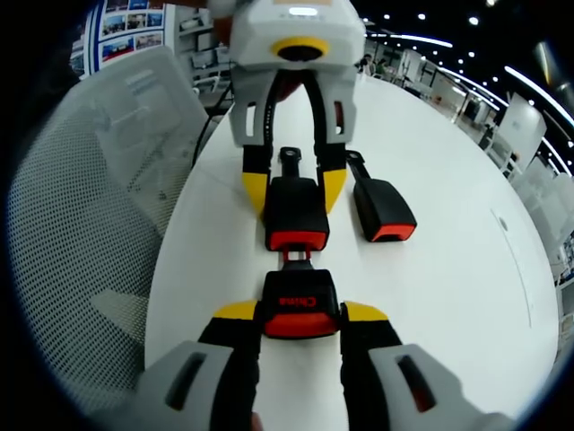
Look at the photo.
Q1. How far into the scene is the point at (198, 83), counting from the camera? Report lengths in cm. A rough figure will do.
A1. 147 centimetres

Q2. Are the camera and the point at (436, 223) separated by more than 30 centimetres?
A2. nope

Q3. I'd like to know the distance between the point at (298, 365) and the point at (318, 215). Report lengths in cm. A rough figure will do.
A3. 12 centimetres

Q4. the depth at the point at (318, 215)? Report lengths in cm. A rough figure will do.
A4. 15 centimetres

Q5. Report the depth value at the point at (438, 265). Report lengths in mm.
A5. 162 millimetres

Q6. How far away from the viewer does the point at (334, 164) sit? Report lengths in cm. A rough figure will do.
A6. 15 centimetres

